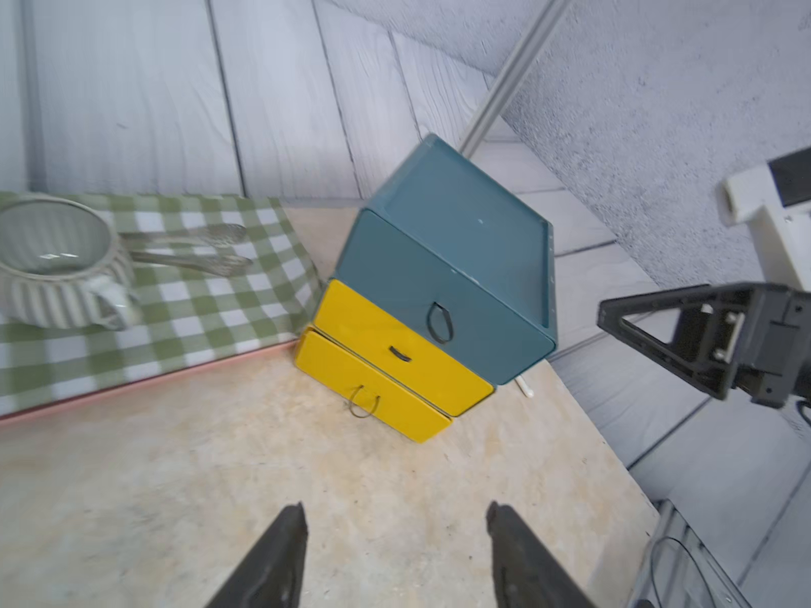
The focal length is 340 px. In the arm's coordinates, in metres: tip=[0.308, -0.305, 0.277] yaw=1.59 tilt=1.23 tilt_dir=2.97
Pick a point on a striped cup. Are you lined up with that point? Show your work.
Striped cup: pixel (73, 277)
Where the gripper would land if lowered straight down: (232, 593)
Error right in the image ≈ -0.184 m
Error up in the image ≈ 0.179 m
Image right, in the arm's axes = (cos(yaw), sin(yaw)) = (cos(1.59), sin(1.59)) = (-0.019, 1.000)
Image up, in the arm's axes = (-sin(yaw), cos(yaw)) = (-1.000, -0.019)
Move = error right × image right + error up × image up = -0.184 × (-0.019, 1.000) + 0.179 × (-1.000, -0.019) = (-0.176, -0.187) m
New position = tip + move = (0.308, -0.305) + (-0.176, -0.187) = (0.132, -0.492) m
Length of the move = √((-0.176)² + (-0.187)²) = 0.257 m
Lined up (within 0.02 m)? 0.257 ≥ 0.02, so no
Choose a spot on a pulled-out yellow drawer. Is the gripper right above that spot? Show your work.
Pulled-out yellow drawer: pixel (377, 395)
Where the gripper would land if lowered straight down: (232, 593)
Error right in the image ≈ 0.104 m
Error up in the image ≈ 0.169 m
Image right, in the arm's axes = (cos(yaw), sin(yaw)) = (cos(1.59), sin(1.59)) = (-0.019, 1.000)
Image up, in the arm's axes = (-sin(yaw), cos(yaw)) = (-1.000, -0.019)
Move = error right × image right + error up × image up = 0.104 × (-0.019, 1.000) + 0.169 × (-1.000, -0.019) = (-0.171, 0.101) m
New position = tip + move = (0.308, -0.305) + (-0.171, 0.101) = (0.137, -0.204) m
Length of the move = √((-0.171)² + 0.101²) = 0.199 m
Lined up (within 0.02 m)? 0.199 ≥ 0.02, so no
